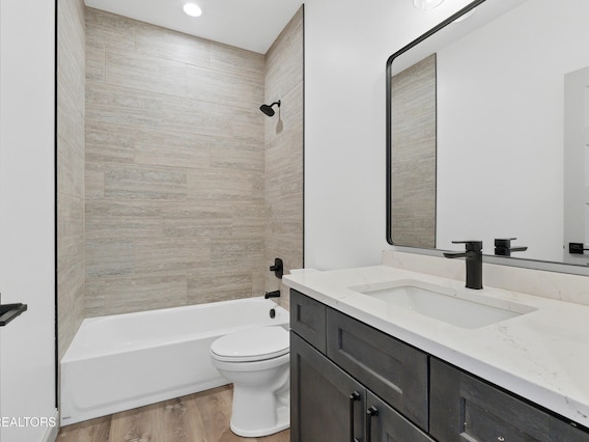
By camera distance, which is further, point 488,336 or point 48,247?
point 48,247

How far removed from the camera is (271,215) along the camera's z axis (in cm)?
276

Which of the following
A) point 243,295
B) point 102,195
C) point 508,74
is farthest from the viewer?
point 243,295

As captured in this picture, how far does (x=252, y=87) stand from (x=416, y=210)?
216cm

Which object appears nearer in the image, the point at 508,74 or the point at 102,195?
the point at 508,74

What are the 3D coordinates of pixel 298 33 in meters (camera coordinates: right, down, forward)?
(0.03, -1.42, 2.29)

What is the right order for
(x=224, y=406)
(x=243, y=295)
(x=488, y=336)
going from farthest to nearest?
(x=243, y=295)
(x=224, y=406)
(x=488, y=336)

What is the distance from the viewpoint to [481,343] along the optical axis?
58cm

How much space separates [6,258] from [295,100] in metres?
1.95

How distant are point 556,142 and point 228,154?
2.35 metres

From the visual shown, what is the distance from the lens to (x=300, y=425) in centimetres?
116

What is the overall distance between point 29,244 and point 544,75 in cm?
206

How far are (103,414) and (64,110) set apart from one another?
179cm

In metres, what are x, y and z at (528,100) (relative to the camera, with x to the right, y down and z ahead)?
(0.75, -0.39, 0.97)

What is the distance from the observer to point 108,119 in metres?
2.33

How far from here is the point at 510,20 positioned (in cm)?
101

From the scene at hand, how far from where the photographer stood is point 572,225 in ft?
2.84

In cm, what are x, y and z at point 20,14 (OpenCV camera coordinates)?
(-114, -86, 126)

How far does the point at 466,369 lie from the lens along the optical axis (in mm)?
552

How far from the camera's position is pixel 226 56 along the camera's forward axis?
9.03ft

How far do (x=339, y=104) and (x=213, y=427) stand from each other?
2.00m

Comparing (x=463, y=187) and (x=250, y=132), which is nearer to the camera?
(x=463, y=187)

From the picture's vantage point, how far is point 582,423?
1.32ft
